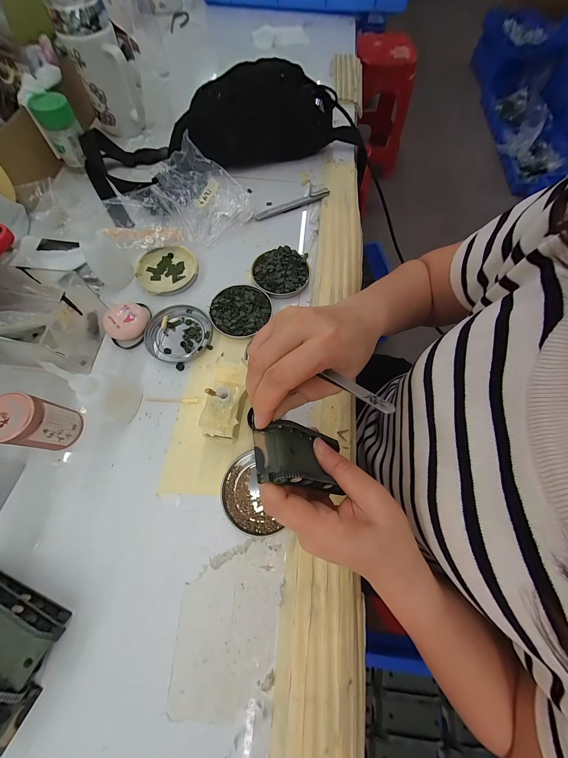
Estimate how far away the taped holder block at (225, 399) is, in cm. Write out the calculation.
Edges: (230, 361), (215, 438)
Actual size across the view ≈ 8.2 cm
Apparent size = √((230 - 215)² + (438 - 361)²) = 78 px
Focal length ≈ 260 px
Distance from the camera = focal length · actual size / apparent size = 260 · 8.2 / 78 = 27.3 cm
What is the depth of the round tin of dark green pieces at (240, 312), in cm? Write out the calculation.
Edges: (209, 311), (272, 311)
Actual size across the view ≈ 8.1 cm
Apparent size = 272 - 209 = 63 px
Distance from the camera = focal length · actual size / apparent size = 260 · 8.1 / 63 = 33.4 cm
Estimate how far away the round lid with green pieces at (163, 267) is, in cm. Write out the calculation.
Edges: (135, 270), (198, 270)
Actual size across the view ≈ 8.6 cm
Apparent size = 198 - 135 = 63 px
Distance from the camera = focal length · actual size / apparent size = 260 · 8.6 / 63 = 35.5 cm
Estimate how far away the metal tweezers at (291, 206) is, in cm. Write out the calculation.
Edges: (254, 219), (329, 190)
Actual size across the view ≈ 12.6 cm
Apparent size = √((329 - 254)² + (219 - 190)²) = 80 px
Distance from the camera = focal length · actual size / apparent size = 260 · 12.6 / 80 = 41.0 cm
